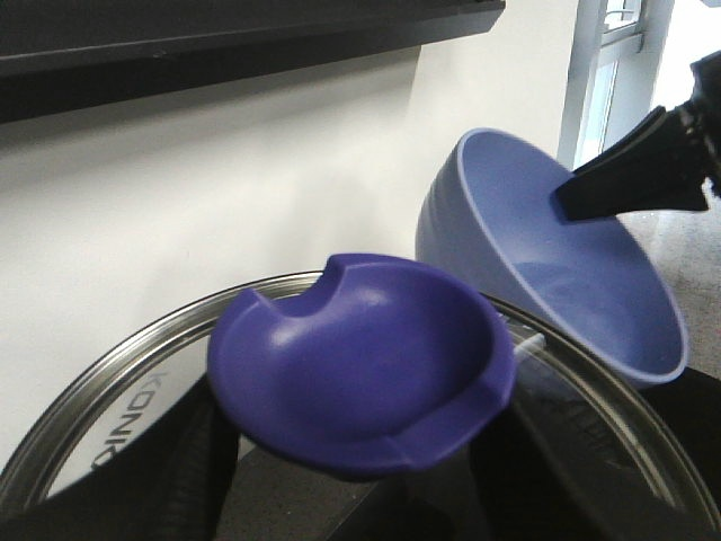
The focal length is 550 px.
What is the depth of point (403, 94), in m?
0.49
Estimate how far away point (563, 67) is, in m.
0.76
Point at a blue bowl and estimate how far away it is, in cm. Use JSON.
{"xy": [489, 247], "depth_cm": 22.4}
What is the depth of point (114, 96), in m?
0.23
